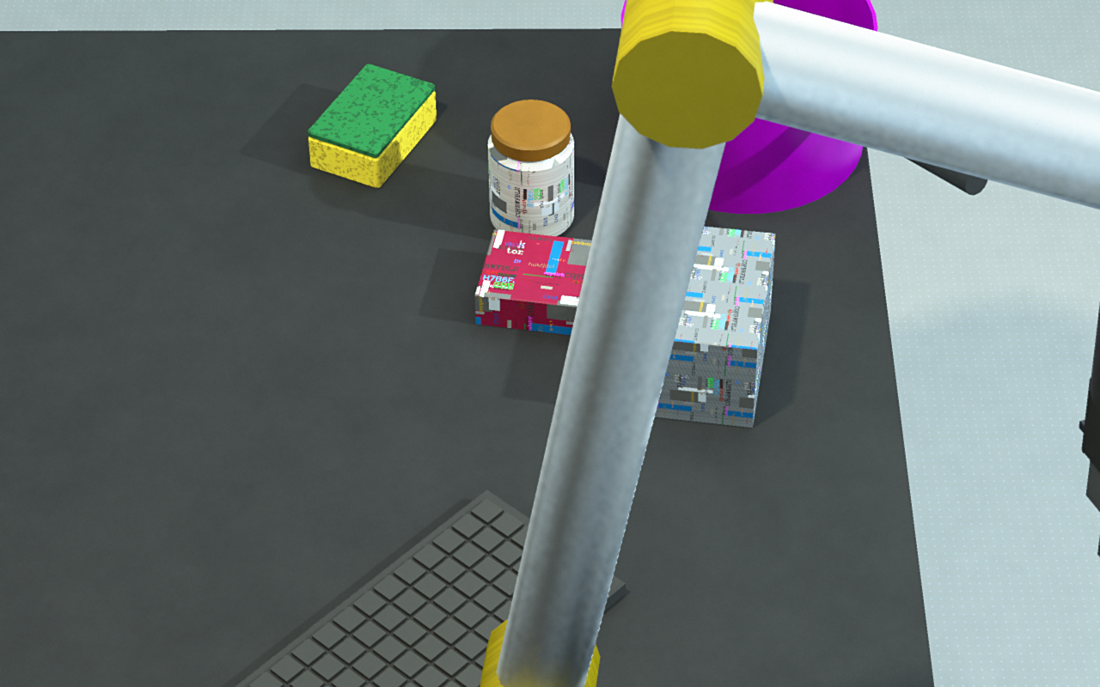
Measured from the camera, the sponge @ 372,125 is two hundred seventeen centimetres away.
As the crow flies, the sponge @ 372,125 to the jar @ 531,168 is seventeen centimetres.
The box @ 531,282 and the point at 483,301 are four centimetres apart.
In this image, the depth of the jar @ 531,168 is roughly two hundred seven centimetres.
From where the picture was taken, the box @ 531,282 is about two hundred five centimetres away.
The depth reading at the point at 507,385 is two hundred one centimetres.
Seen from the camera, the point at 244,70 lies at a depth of two hundred twenty-eight centimetres.
